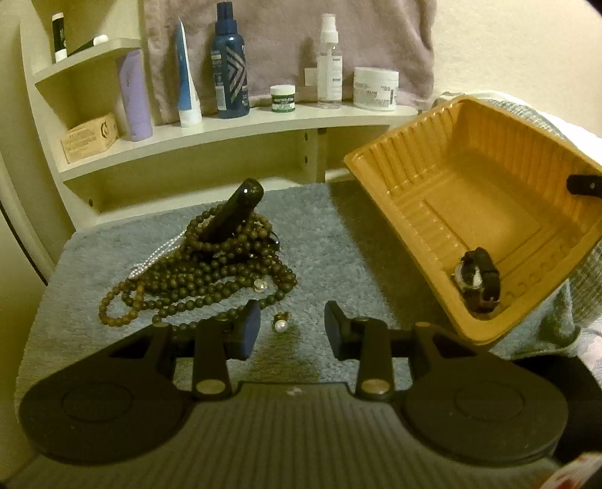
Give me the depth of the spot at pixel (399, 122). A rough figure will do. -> 0.33 m
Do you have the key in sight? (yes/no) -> no
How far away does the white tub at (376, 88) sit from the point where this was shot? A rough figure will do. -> 0.32 m
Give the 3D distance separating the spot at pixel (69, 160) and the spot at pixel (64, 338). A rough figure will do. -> 0.22 m
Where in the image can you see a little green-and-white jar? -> (283, 99)
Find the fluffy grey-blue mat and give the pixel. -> (339, 241)
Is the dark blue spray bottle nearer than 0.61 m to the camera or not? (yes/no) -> yes
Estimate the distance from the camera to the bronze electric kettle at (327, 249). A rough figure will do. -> I don't see the bronze electric kettle anywhere in the frame.
